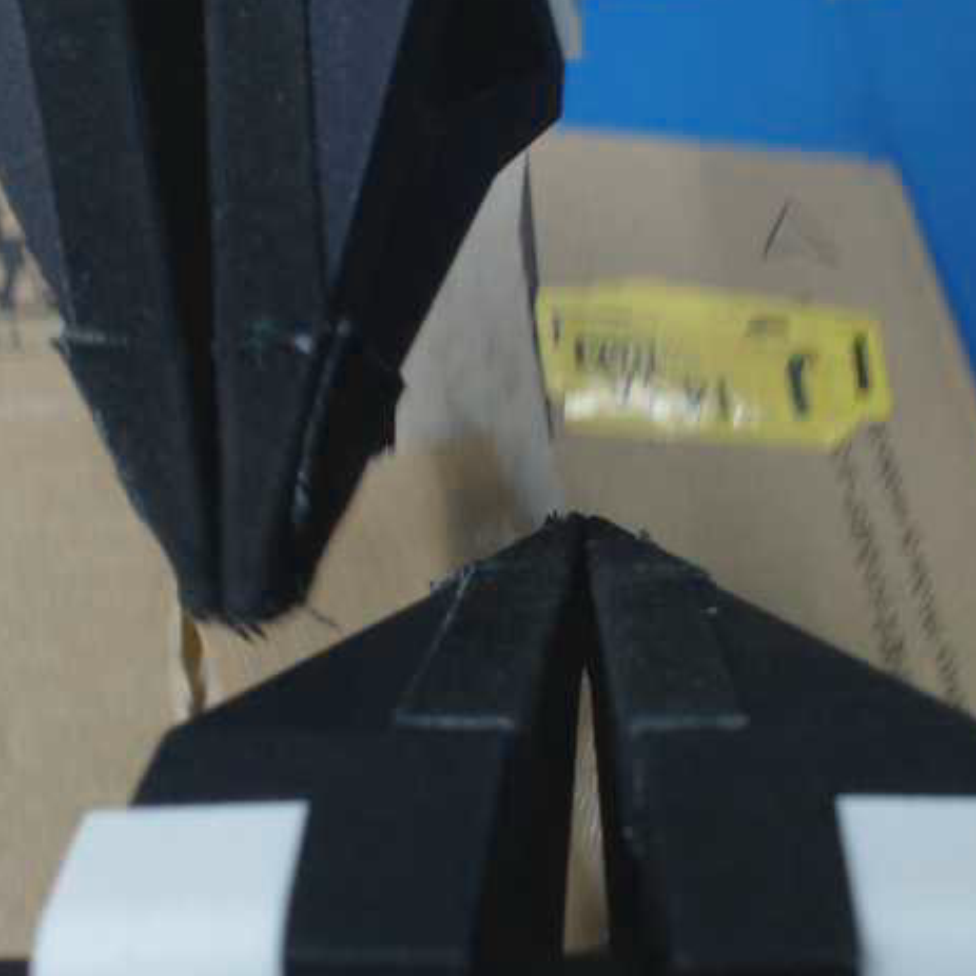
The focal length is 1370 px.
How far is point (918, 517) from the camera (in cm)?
21.7
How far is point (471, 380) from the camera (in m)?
0.22
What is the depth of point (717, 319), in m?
0.24
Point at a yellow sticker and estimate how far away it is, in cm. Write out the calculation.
Location: (717, 361)
Edge pixels: (541, 352), (885, 375)
Span in pixels = sqrt((885 - 541)**2 + (375 - 352)**2) = 345 px
Real span ~ 6.0 cm
Depth = focal length * real span / span in pixels = 1370 * 6.0 / 345 = 23.8 cm
